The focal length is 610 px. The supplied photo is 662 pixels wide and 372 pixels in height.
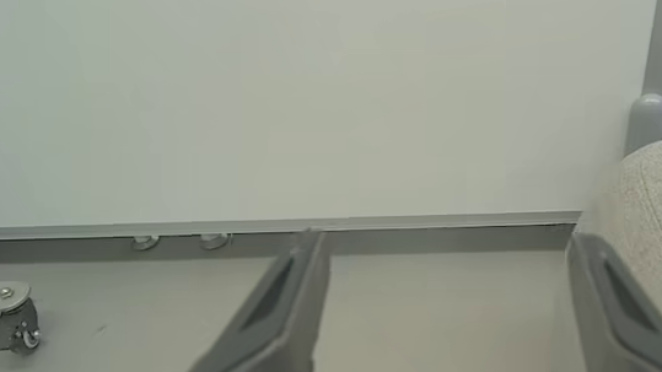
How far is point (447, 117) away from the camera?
675 millimetres

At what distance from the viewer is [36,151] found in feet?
2.586

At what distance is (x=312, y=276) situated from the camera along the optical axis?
3.98 inches

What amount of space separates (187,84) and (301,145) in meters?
0.142

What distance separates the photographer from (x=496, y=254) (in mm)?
787

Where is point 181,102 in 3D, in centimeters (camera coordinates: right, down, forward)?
(-16.5, -9.4, 71.7)

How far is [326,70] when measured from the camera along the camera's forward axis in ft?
2.182

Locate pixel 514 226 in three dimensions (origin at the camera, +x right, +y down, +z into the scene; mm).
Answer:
(235, 53, 748)

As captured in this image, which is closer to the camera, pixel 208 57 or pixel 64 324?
pixel 208 57

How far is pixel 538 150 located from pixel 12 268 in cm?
75.0

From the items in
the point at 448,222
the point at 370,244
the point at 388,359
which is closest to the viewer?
the point at 388,359

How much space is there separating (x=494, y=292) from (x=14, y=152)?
0.612 metres

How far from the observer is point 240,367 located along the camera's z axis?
0.083 metres

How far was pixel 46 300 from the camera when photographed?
2.806ft

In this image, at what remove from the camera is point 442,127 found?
2.240 feet

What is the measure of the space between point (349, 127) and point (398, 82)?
3.19 inches

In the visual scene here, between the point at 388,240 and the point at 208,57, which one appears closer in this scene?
the point at 208,57

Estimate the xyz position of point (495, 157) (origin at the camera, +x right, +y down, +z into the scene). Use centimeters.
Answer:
(19.5, -3.3, 69.5)

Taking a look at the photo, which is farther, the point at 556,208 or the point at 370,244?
the point at 370,244

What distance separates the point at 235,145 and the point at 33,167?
260 millimetres

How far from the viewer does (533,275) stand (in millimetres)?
740

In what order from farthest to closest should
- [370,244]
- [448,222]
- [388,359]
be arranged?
[370,244] → [448,222] → [388,359]

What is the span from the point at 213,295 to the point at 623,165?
1.865 ft
